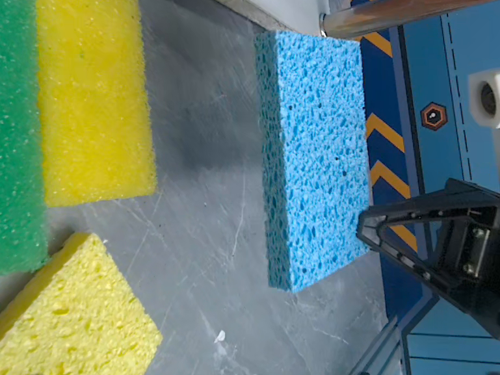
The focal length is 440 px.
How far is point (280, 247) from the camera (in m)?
0.22
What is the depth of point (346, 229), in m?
0.25
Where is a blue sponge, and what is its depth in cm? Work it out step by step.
Position in the image: (310, 80)
Edge pixels: (307, 36), (321, 278)
Apparent size = √((321 - 307)² + (278 - 36)²) = 242 px
True size ≈ 12.0 cm
Distance = focal length · true size / apparent size = 440 · 12.0 / 242 = 21.8 cm
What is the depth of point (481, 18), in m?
0.74
